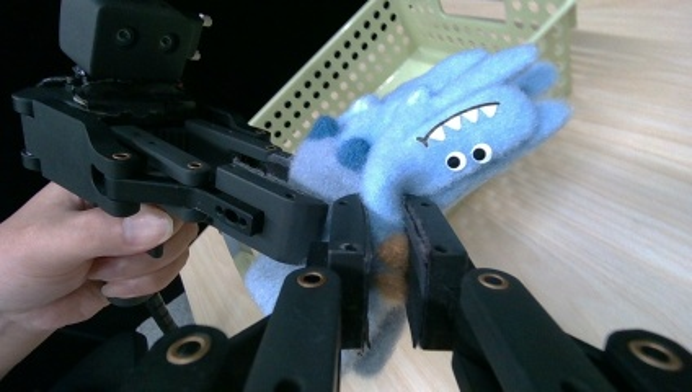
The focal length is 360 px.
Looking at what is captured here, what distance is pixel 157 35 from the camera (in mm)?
159

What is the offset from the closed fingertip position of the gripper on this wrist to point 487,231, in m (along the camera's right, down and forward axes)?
(0.095, 0.019, 0.148)

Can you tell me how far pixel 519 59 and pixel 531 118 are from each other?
22 mm

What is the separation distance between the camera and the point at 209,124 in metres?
0.17

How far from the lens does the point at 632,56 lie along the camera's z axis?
0.893 feet

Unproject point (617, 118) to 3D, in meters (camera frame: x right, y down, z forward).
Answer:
(0.195, -0.055, 0.252)

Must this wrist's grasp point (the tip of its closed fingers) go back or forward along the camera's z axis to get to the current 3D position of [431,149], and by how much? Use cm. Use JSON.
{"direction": "back", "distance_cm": 1.8}

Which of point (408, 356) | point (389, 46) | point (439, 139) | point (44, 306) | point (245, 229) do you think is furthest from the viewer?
point (389, 46)

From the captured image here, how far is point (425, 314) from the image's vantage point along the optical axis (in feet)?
0.23

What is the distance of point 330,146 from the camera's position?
4.44 inches

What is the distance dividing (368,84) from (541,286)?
0.931 feet

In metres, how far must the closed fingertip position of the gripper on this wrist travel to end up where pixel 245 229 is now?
0.04

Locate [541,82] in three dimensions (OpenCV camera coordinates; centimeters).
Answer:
(6.0, -3.5, 10.7)

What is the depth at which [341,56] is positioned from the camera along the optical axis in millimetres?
381

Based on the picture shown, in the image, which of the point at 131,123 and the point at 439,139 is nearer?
the point at 439,139

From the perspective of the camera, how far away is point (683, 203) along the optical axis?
0.674ft

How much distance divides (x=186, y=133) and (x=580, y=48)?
32.2 cm

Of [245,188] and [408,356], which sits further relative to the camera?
[408,356]

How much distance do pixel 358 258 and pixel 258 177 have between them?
6.4cm

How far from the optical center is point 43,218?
0.496ft

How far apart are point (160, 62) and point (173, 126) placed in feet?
0.11

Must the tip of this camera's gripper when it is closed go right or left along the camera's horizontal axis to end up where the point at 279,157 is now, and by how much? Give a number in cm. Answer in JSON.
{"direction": "left", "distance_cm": 3.7}

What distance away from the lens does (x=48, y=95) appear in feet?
0.46

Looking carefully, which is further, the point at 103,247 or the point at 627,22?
the point at 627,22

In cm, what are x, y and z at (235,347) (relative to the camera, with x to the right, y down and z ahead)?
(-1.7, 2.3, 5.4)

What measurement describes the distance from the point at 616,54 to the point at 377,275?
0.31 m

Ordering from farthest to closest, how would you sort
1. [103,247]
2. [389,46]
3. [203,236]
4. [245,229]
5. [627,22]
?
1. [203,236]
2. [389,46]
3. [627,22]
4. [103,247]
5. [245,229]
